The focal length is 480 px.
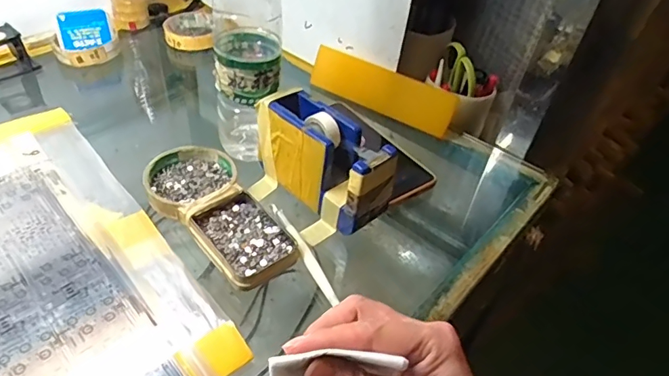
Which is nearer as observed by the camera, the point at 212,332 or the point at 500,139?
the point at 212,332

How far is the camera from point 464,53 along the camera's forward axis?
0.567m

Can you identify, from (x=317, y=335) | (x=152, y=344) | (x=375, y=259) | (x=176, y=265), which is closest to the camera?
(x=317, y=335)

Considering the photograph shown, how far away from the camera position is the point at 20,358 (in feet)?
0.973

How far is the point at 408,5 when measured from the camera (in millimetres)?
520

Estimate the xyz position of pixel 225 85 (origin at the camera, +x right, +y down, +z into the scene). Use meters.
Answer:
(-0.100, -0.094, 0.436)

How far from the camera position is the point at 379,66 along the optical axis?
58.6 centimetres

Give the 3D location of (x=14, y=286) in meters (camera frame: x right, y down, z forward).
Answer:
(-0.235, 0.072, 0.337)

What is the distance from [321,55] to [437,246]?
0.299 meters

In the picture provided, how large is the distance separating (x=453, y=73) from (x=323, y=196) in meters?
0.278

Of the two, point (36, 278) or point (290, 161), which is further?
point (290, 161)

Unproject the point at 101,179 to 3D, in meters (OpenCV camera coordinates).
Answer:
(-0.217, -0.008, 0.434)

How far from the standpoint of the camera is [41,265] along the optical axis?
35.4 cm

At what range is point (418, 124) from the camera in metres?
0.578

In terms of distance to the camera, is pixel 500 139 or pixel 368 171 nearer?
pixel 368 171

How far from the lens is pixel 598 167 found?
107.3cm

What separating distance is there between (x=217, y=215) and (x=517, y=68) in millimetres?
393

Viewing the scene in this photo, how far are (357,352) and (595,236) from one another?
117.6cm

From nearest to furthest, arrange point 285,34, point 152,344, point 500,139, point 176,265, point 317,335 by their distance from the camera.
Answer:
point 317,335, point 152,344, point 176,265, point 500,139, point 285,34

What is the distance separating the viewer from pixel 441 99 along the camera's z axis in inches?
21.75

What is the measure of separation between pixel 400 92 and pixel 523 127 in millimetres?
143

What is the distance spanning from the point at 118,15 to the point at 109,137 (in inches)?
7.44

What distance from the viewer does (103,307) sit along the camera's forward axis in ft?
1.087
